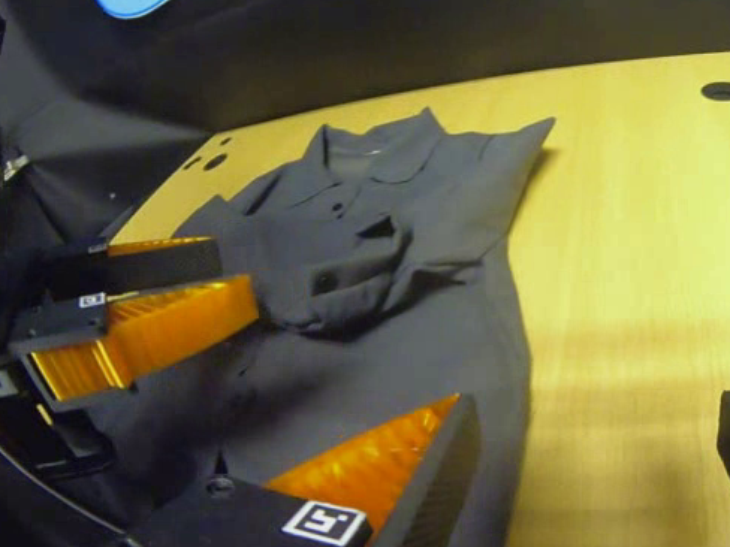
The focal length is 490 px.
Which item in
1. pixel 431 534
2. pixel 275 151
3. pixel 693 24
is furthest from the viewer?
pixel 275 151

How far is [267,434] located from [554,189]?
1.156 ft

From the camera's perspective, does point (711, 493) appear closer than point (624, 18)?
Yes

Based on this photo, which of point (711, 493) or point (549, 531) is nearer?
point (711, 493)

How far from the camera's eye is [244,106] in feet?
2.89

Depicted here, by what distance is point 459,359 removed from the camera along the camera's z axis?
32.2 centimetres

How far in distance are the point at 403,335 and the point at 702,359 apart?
0.21m

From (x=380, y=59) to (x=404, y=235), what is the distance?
0.45 meters

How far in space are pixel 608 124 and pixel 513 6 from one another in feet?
0.79

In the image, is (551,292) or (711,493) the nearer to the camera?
(711,493)

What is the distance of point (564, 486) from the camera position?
0.23 meters

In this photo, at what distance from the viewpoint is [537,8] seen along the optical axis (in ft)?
1.69

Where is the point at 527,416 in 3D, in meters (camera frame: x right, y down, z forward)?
(0.089, 0.099, 0.267)

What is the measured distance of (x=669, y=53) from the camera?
502 mm

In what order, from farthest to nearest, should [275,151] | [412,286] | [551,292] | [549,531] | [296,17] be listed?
[275,151] → [296,17] → [412,286] → [551,292] → [549,531]

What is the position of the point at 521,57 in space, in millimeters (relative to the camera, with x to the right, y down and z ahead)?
(206, -354, 602)

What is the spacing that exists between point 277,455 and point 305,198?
381 mm

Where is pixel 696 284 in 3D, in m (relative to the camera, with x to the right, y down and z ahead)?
(0.221, 0.015, 0.271)

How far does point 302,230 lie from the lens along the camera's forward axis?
55.2 cm

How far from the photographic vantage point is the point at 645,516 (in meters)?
0.19

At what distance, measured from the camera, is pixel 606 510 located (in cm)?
20.7

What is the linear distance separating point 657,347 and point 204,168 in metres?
0.85

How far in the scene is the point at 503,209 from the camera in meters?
0.39
